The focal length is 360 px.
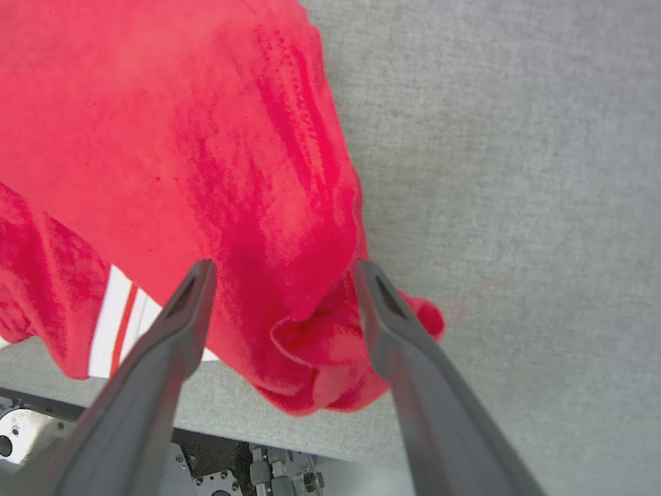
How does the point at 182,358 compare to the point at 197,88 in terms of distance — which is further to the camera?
the point at 197,88

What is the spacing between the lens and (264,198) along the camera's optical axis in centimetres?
13.7

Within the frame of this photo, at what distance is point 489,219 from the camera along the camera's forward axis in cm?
15.9

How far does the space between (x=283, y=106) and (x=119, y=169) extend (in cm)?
6.8

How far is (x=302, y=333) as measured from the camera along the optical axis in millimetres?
137

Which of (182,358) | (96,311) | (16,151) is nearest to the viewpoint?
(182,358)

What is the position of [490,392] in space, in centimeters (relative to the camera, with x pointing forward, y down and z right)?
(17.1, 6.6, 7.2)

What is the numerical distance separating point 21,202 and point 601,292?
0.26m

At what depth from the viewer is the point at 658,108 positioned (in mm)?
158

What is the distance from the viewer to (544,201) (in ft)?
0.52

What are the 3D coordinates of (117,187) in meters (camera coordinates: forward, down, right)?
(0.129, -0.024, -0.083)

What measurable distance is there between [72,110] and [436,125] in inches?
5.66

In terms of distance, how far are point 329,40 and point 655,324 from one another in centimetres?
18.5

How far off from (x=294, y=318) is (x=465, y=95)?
0.368 ft

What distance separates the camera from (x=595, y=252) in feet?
0.53

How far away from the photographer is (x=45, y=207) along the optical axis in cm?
13.1

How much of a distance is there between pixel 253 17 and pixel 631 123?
0.16 meters

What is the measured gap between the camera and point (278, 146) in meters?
0.14

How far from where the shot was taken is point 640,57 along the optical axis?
0.510ft

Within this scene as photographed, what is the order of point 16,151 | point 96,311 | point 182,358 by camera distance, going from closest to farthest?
point 182,358
point 16,151
point 96,311

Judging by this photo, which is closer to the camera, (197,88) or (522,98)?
(197,88)

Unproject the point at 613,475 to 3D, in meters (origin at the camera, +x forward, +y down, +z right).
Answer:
(0.181, 0.109, 0.136)

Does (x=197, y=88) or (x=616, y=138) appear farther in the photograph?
(x=616, y=138)
